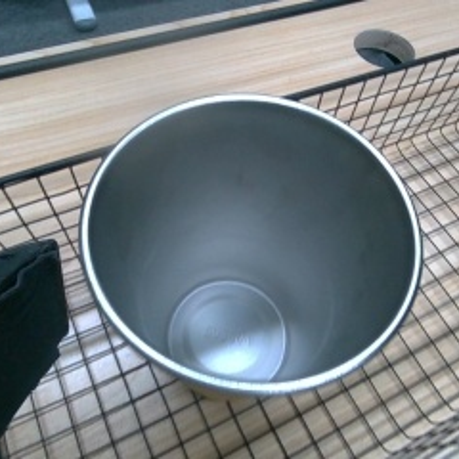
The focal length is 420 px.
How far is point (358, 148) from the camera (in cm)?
12.0
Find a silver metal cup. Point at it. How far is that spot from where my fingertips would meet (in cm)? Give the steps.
Where the fingertips would meet: pixel (261, 257), depth ≈ 11.4 cm
Silver metal cup: pixel (251, 251), depth ≈ 18.6 cm
Ahead = object depth - fingertip depth = 18.6 - 11.4 = 7.2 cm
Right of the fingertips ≈ 0.2 cm
Down from the fingertips ≈ 0.2 cm
Total distance = √(ahead² + right² + down²) = √(7.2² + 0.2² + 0.2²) = 7.2 cm
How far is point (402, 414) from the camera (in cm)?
19.1
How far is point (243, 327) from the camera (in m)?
0.197
